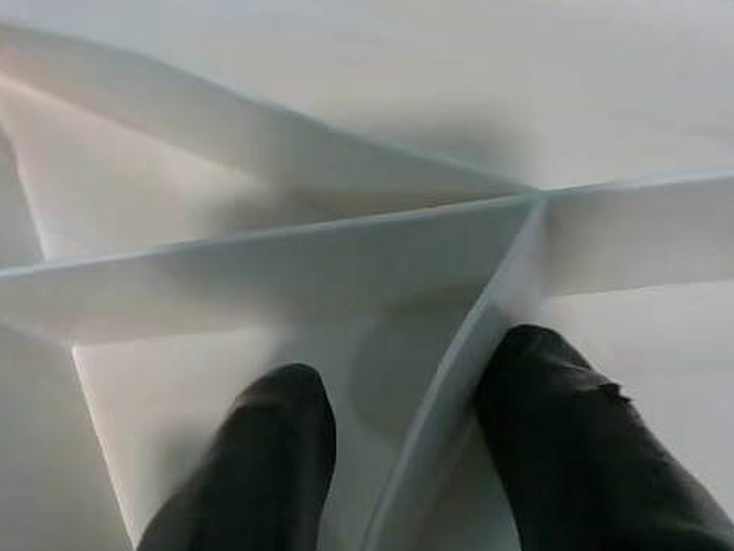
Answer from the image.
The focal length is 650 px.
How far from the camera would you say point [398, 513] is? 8.7 cm
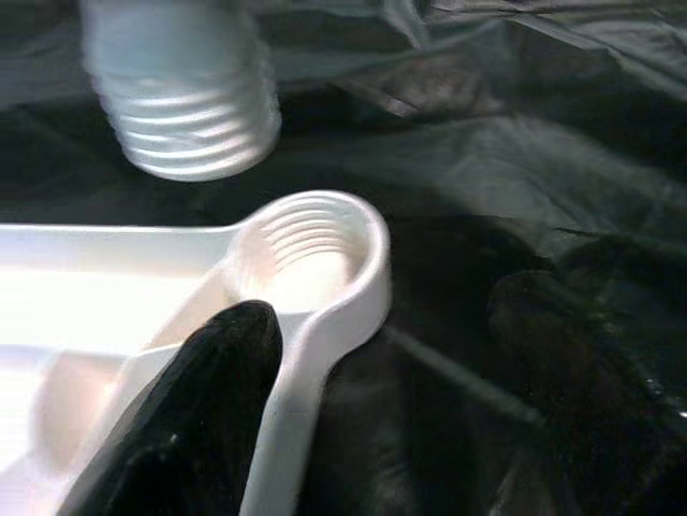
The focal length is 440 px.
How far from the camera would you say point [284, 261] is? 18.1 cm
